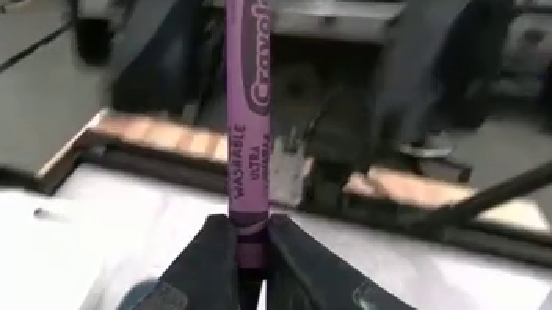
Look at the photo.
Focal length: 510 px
The range from the camera to the purple crayon at (245, 71) is 9.2 cm.
From where the picture was taken, point (152, 166) is about 76.2 cm away.
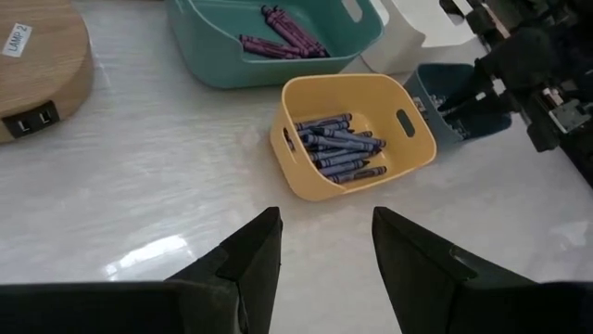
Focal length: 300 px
The range from the camera to the teal bin at (233, 56) is 24.6 cm.
From where the picture was taken, point (529, 58) is about 29.2 cm away.
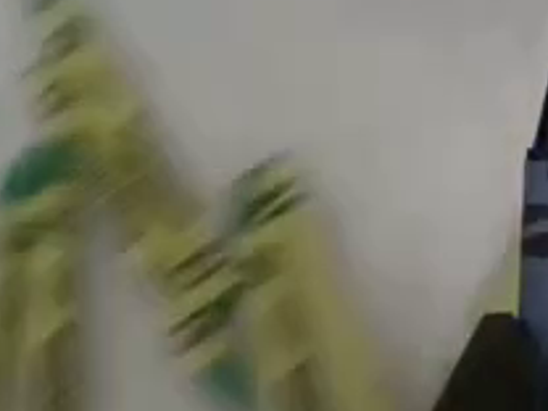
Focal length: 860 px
The range from the camera to point (520, 17) is 19.4 cm.
From where the picture was taken, point (414, 320) is about 18.8 cm away.
